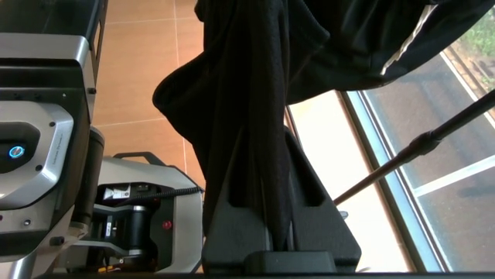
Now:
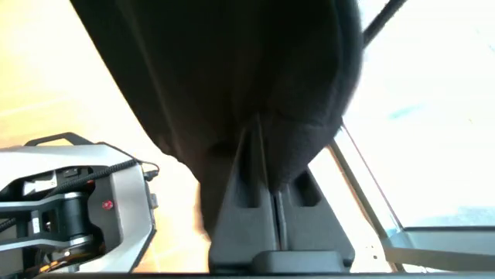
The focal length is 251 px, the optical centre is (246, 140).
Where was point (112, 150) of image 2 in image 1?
[180, 175]
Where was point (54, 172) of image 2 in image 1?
[130, 184]
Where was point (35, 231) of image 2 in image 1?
[107, 234]
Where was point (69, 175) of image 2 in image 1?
[141, 190]
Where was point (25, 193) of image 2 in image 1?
[104, 198]
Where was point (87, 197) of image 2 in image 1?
[151, 213]
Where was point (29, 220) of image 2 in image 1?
[101, 223]
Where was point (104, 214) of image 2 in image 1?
[163, 233]
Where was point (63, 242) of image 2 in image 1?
[124, 250]
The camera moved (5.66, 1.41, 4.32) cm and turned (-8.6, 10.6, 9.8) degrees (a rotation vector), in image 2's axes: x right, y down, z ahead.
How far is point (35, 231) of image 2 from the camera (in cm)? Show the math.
In image 1: (107, 234)
Lens distortion: small
Corrected for the turn = (107, 234) rotated by (8.6, -10.6, -9.8) degrees = (66, 229)
Shift in x = 66 - 35 = 31 px
Pixels from centre = 66 - 246 = -180 px
Depth = (focal length * move right - pixels from centre * move ahead) / shift = (251 * 5.66 - (-180) * 4.32) / 31 = (1420.66 - (-777.6)) / 31 = 2198.26 / 31 = 70.9 cm
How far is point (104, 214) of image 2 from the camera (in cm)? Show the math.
In image 1: (163, 233)
Lens distortion: small
Corrected for the turn = (163, 233) rotated by (8.6, -10.6, -9.8) degrees = (128, 214)
Shift in x = 128 - 104 = 24 px
Pixels from centre = 128 - 246 = -118 px
Depth = (focal length * move right - pixels from centre * move ahead) / shift = (251 * 5.66 - (-118) * 4.32) / 24 = (1420.66 - (-509.76)) / 24 = 1930.42 / 24 = 80.4 cm
